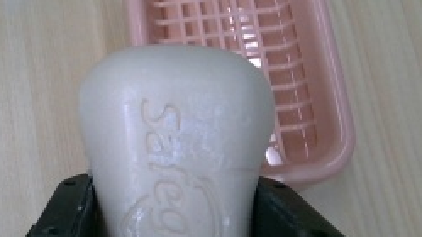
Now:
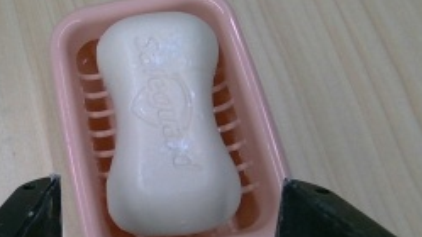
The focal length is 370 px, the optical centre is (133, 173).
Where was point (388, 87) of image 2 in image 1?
out of view
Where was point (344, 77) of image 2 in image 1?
[406, 29]
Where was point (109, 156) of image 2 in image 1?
hidden
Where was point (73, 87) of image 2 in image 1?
[146, 8]
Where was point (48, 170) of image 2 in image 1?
hidden
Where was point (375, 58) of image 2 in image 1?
out of view
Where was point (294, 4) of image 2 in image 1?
out of view
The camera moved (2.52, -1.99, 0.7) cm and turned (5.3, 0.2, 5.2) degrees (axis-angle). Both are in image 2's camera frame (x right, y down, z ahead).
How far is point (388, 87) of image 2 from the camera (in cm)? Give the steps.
Same point in image 1: out of view, so can't triangulate
Depth by eye ~ 18.9 cm
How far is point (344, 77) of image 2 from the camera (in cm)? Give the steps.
Same point in image 1: (406, 29)
Lens distortion: small
Without the rotation = (406, 29) rotated by (-5.3, -0.2, -5.2) degrees = (383, 45)
Disparity in x = 383 - 344 = 39 px
Pixels from centre = 383 - 133 = 250 px
Depth = (focal length * move right - pixels from centre * move ahead) / disparity = (370 * 2.52 - 250 * 0.7) / 39 = (932.4 - 175) / 39 = 757.4 / 39 = 19.4 cm
